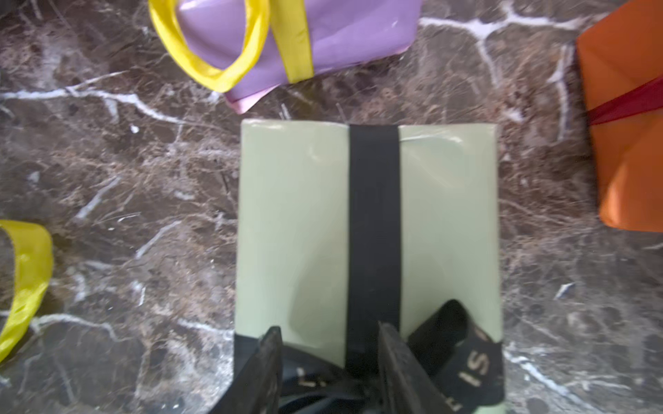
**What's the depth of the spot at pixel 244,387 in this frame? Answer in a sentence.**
The camera depth at the spot at pixel 244,387 is 6.4 centimetres.

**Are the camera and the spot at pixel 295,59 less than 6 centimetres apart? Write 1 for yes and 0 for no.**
0

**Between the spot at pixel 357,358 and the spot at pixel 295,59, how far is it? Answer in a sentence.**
The segment joining the spot at pixel 295,59 and the spot at pixel 357,358 has a length of 15.9 centimetres.

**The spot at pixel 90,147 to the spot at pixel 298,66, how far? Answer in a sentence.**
The straight-line distance between the spot at pixel 90,147 and the spot at pixel 298,66 is 17.1 centimetres.

